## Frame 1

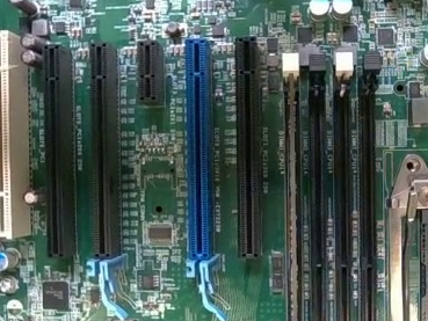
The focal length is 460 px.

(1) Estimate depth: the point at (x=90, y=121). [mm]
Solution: approximately 202mm
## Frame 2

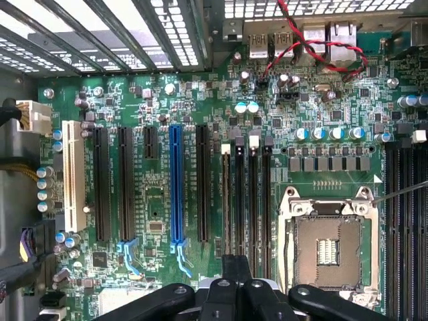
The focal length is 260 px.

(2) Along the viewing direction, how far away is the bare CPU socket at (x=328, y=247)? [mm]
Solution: approximately 204mm
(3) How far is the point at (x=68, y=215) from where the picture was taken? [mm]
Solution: approximately 201mm
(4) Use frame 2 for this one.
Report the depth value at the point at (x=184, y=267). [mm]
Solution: approximately 198mm
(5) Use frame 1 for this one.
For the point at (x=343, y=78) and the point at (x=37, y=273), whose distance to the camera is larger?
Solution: the point at (x=37, y=273)
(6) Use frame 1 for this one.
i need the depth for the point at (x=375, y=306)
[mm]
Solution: approximately 180mm
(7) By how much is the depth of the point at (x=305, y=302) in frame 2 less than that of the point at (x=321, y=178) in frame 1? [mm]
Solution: 99mm
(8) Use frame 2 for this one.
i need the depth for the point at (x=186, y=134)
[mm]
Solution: approximately 210mm
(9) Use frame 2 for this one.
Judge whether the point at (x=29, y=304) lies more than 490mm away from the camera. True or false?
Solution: false
